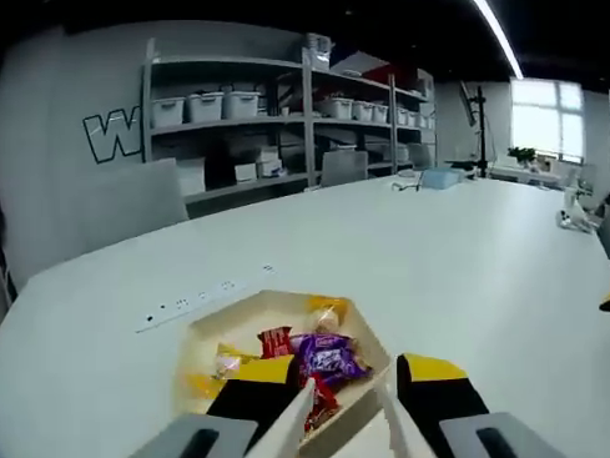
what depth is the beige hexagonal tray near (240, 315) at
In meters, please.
Approx. 0.301 m
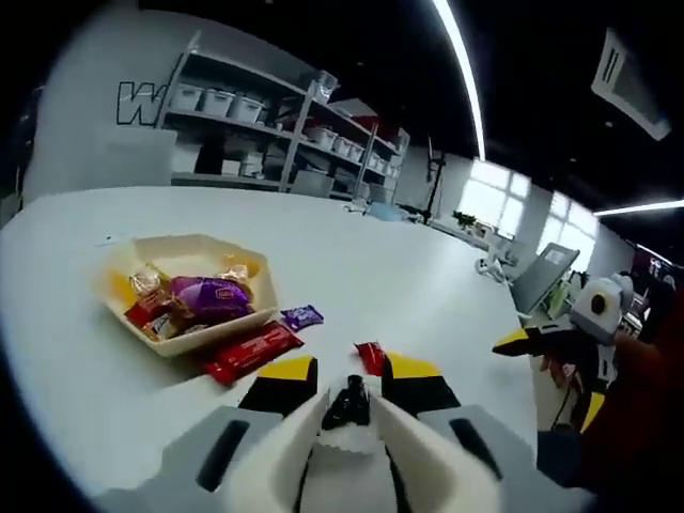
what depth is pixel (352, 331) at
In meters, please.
Approx. 0.236 m
